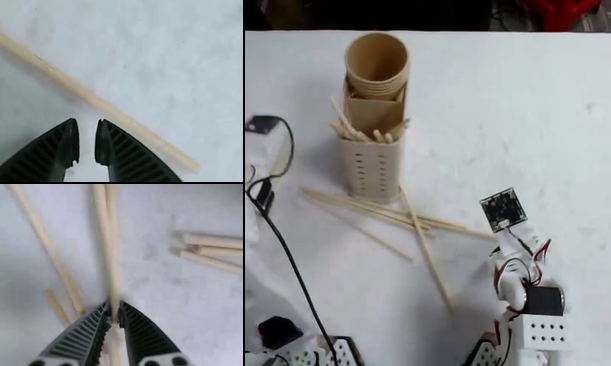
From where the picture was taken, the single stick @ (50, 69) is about 0.157 m away.
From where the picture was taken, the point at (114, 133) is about 0.120 m away.
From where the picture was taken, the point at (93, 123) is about 0.164 m away.
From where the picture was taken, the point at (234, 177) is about 0.197 m away.
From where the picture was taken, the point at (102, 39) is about 0.168 m away.
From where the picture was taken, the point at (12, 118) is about 0.150 m away.
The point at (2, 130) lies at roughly 0.148 m from the camera.
